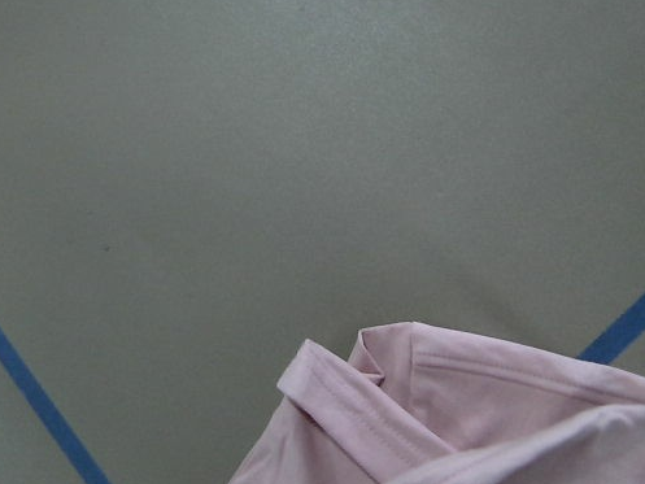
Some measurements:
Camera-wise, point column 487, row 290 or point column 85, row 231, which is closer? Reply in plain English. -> I'd say point column 487, row 290.
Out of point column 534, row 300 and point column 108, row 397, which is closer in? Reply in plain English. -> Point column 534, row 300, by the look of it.
